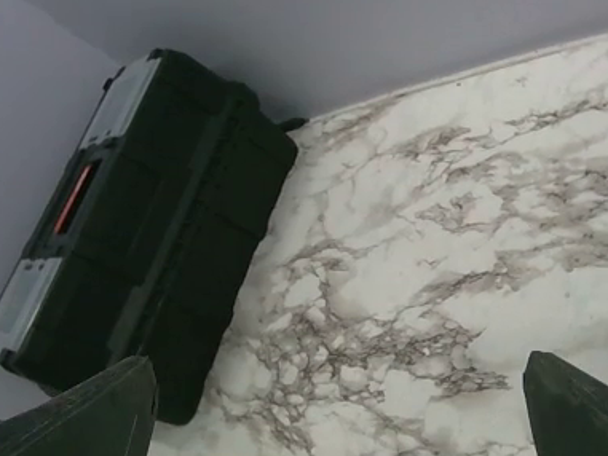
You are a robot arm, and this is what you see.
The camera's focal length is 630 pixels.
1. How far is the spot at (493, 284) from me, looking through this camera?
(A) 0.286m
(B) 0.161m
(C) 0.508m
C
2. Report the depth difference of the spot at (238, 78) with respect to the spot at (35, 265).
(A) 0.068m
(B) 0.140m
B
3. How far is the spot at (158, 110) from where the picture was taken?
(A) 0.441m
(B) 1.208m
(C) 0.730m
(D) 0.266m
C
